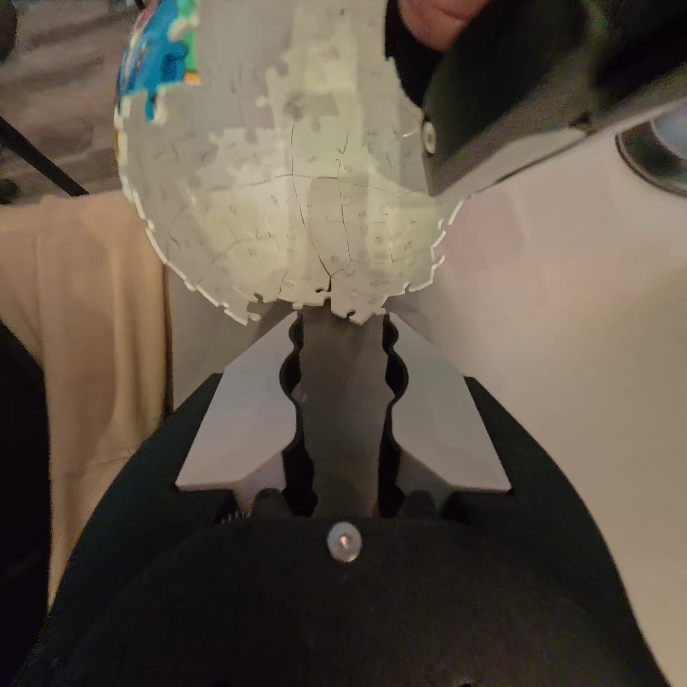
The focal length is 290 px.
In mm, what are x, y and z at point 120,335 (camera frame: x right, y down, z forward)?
(-149, -5, 193)

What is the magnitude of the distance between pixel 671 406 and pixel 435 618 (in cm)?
17.8

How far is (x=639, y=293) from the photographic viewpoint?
0.159 metres

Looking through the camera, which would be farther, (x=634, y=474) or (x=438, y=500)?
(x=634, y=474)

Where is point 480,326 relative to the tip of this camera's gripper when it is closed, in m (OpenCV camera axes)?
(0.077, 0.005, 0.011)

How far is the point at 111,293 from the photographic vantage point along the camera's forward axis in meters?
0.200

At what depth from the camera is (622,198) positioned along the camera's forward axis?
0.177m

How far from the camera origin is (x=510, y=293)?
0.549 ft

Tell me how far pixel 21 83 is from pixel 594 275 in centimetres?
249.6

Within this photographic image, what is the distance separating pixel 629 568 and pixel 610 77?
18.1cm

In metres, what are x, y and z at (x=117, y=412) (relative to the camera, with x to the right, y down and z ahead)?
(-0.143, 0.043, 0.183)

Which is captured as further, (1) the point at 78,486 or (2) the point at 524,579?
(1) the point at 78,486

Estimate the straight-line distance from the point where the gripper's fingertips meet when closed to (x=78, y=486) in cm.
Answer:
18.4

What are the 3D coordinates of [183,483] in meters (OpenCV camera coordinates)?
(-0.034, 0.030, 0.062)

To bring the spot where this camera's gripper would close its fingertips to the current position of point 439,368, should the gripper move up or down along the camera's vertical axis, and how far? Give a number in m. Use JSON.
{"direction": "down", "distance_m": 0.023}

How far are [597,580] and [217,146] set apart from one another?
16.6 centimetres

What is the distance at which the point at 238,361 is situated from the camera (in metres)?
0.098

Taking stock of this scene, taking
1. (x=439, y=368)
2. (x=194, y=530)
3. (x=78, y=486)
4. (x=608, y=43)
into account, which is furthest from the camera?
(x=78, y=486)

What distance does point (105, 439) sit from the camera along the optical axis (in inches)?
6.97

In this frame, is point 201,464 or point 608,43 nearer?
point 608,43

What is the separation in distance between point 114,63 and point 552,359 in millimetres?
2222

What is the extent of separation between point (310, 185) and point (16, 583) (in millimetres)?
250

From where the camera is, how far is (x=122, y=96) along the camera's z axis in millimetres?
75

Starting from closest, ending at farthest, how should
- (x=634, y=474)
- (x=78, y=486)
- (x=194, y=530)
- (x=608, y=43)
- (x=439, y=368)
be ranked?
(x=608, y=43) → (x=194, y=530) → (x=439, y=368) → (x=634, y=474) → (x=78, y=486)

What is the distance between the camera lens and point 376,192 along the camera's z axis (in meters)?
0.156

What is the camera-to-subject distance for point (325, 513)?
0.472 ft

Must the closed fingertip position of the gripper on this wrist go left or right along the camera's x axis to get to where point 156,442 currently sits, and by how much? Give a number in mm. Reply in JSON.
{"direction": "left", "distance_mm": 47}
